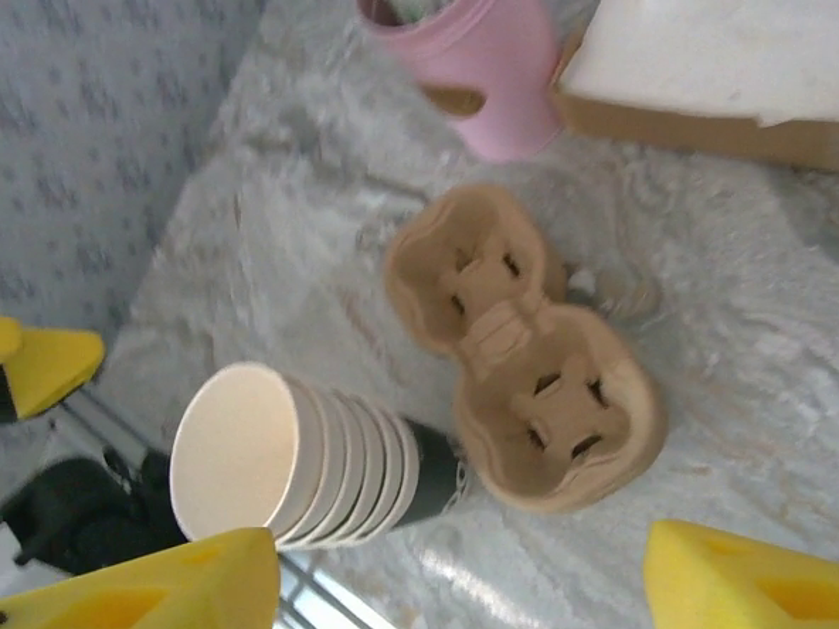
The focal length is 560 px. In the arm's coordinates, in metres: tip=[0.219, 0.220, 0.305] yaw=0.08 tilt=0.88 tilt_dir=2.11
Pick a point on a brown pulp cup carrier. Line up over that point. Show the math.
Brown pulp cup carrier: pixel (561, 418)
Spot straight below the gripper: (686, 525)
Offset right in the image ≈ -0.058 m
Offset up in the image ≈ 0.065 m
Image right, in the arm's axes = (cos(yaw), sin(yaw)) = (cos(0.08), sin(0.08)) = (0.997, 0.080)
Image up, in the arm's axes = (-sin(yaw), cos(yaw)) = (-0.080, 0.997)
Move = offset right × image right + offset up × image up = -0.058 × (0.997, 0.080) + 0.065 × (-0.080, 0.997) = (-0.063, 0.060) m
Goal = tip + move = (0.219, 0.220) + (-0.063, 0.060) = (0.156, 0.280) m
Distance to move = √((-0.063)² + 0.060²) = 0.087 m
Lined up to begin with (within 0.02 m)? 0.087 ≥ 0.02, so no
